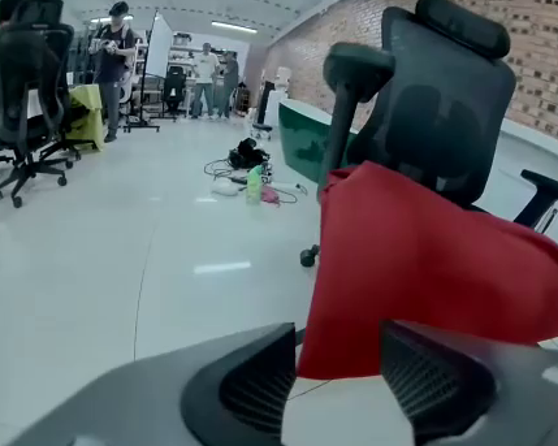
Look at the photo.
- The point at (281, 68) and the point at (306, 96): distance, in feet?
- Around 3 feet.
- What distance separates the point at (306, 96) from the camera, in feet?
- Around 9 feet.
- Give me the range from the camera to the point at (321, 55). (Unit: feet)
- Around 8 feet.
